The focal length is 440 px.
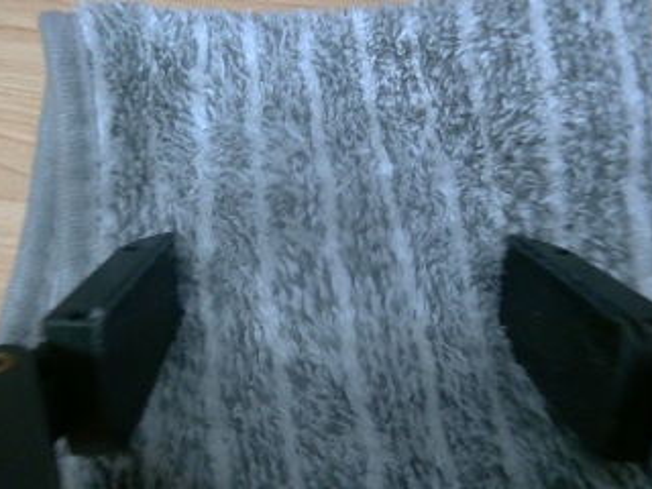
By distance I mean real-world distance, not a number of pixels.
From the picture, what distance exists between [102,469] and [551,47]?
0.445 feet

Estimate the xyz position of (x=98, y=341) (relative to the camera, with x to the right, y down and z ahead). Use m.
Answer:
(-0.032, 0.014, 0.061)

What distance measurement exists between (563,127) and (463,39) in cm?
3.2

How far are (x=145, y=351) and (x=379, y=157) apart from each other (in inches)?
2.53

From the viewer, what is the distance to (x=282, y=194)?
0.322 ft

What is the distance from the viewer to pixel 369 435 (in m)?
0.085

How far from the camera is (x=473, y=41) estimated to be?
112 millimetres

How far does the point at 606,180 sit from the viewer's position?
104 millimetres

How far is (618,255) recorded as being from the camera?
0.100 m

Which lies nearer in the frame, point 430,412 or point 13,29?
point 430,412

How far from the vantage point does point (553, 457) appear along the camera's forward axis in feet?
0.285

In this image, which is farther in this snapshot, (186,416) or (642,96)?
(642,96)

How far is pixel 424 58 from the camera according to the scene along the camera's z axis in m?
0.113

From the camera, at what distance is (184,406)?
8.6cm

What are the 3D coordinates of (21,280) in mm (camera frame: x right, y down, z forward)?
(-75, 9, 103)

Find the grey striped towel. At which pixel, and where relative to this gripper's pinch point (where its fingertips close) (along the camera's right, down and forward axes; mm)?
(371, 204), offset (10, -15, -14)

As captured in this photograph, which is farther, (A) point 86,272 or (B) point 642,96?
(B) point 642,96
